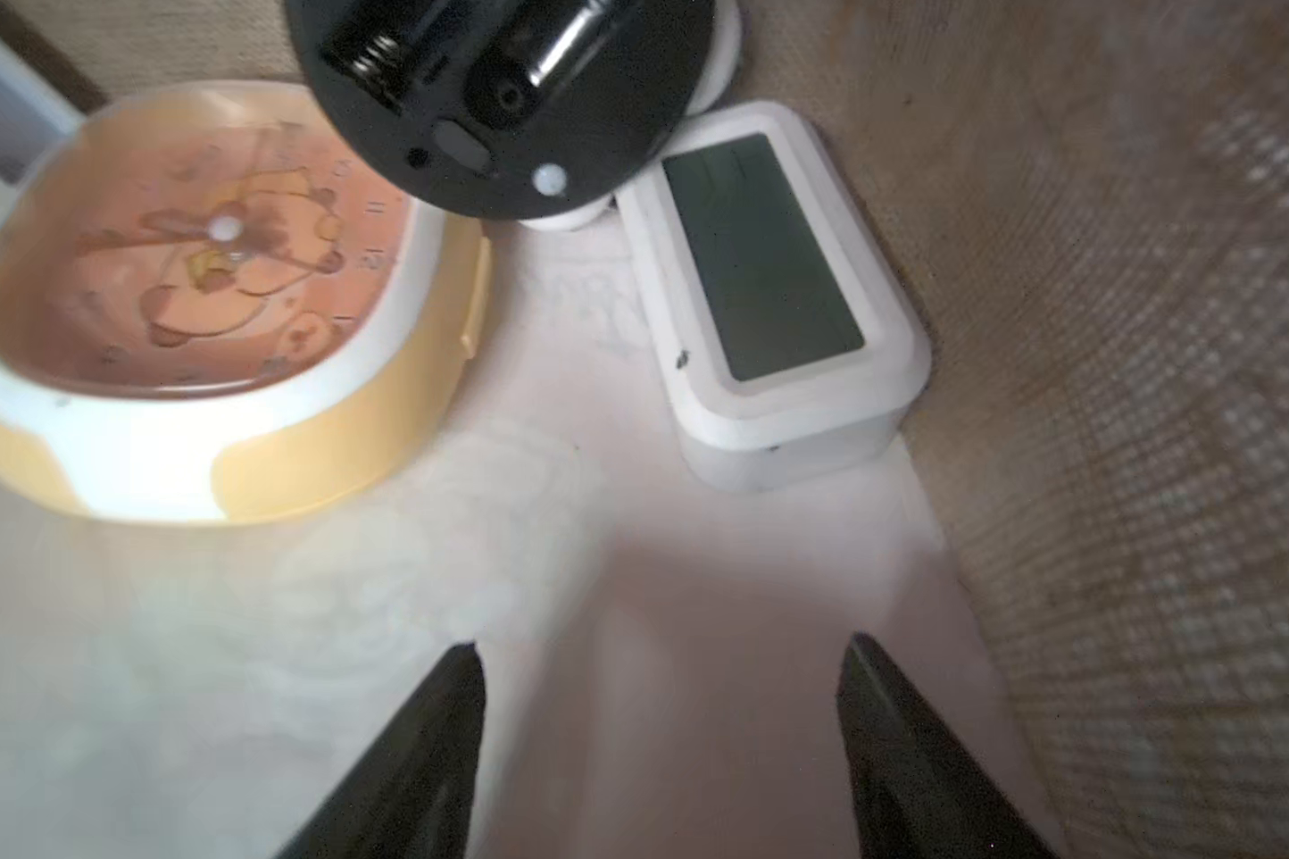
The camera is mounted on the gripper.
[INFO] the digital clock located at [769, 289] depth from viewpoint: 137 mm
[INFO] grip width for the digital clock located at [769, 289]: 57 mm
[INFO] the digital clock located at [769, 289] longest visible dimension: 89 mm
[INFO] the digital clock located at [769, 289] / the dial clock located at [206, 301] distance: 127 mm
